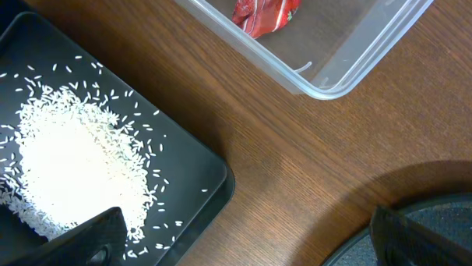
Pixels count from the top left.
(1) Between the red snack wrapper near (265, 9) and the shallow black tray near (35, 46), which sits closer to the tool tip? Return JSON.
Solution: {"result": "red snack wrapper"}
